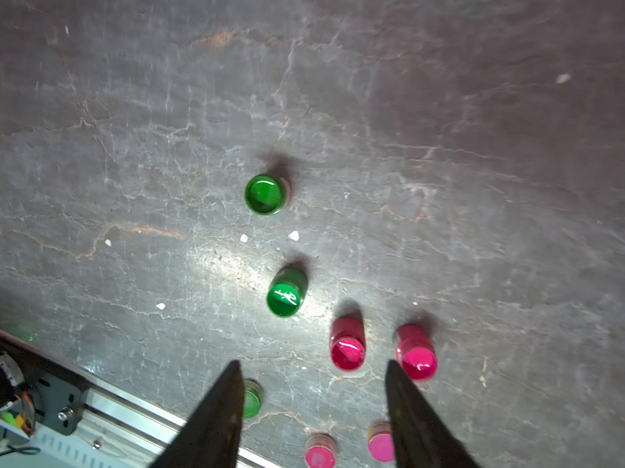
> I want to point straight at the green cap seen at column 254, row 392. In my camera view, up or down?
Down
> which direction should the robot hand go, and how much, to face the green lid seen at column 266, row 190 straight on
Left by 4.1 centimeters / up by 1.9 centimeters
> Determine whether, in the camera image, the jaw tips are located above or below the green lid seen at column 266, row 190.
Below
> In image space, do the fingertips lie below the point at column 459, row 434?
No
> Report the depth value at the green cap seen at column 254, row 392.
Roughly 27.2 centimeters
